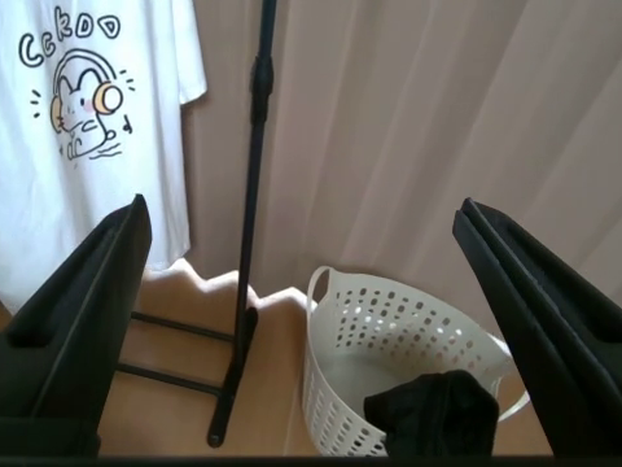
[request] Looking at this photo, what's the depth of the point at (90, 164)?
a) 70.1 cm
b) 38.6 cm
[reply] a) 70.1 cm
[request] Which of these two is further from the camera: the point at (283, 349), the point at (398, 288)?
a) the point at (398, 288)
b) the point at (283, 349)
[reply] b) the point at (283, 349)
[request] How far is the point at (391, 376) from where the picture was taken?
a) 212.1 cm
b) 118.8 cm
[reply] b) 118.8 cm
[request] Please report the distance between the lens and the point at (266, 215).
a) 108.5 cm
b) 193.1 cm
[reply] a) 108.5 cm
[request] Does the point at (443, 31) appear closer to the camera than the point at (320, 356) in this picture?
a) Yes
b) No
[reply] a) Yes
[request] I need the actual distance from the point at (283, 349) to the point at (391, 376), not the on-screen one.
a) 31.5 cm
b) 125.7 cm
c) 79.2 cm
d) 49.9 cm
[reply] a) 31.5 cm
